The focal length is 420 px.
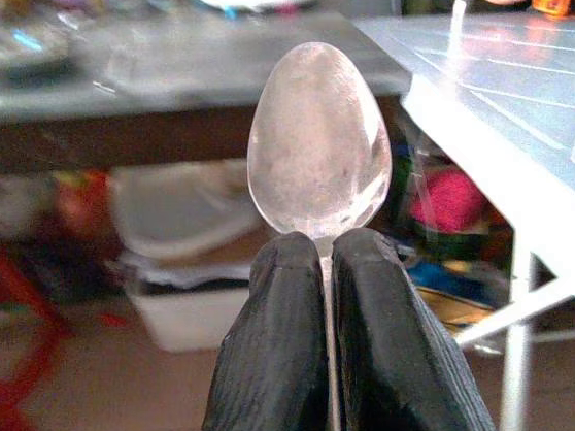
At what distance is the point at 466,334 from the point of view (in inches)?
27.48

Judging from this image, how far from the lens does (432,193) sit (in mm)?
920

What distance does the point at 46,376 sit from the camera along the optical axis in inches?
35.96

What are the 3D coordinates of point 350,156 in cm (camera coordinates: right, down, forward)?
(1.9, -1.8, 12.4)

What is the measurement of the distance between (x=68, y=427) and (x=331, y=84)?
100.1 centimetres

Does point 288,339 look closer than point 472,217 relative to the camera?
Yes

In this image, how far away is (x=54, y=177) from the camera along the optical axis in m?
1.005

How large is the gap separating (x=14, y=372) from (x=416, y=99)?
91.4cm

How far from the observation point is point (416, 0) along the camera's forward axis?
884 millimetres

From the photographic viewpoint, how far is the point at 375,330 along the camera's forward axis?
6.3 centimetres

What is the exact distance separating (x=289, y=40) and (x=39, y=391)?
91.8 cm

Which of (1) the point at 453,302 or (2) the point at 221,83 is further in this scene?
(1) the point at 453,302

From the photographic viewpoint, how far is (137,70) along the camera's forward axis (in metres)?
0.466

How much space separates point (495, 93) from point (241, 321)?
1.260 ft

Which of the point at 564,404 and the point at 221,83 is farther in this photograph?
the point at 564,404

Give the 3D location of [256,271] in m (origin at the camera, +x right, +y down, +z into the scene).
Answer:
(-0.007, 0.012, 0.086)

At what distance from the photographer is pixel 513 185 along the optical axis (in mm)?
273
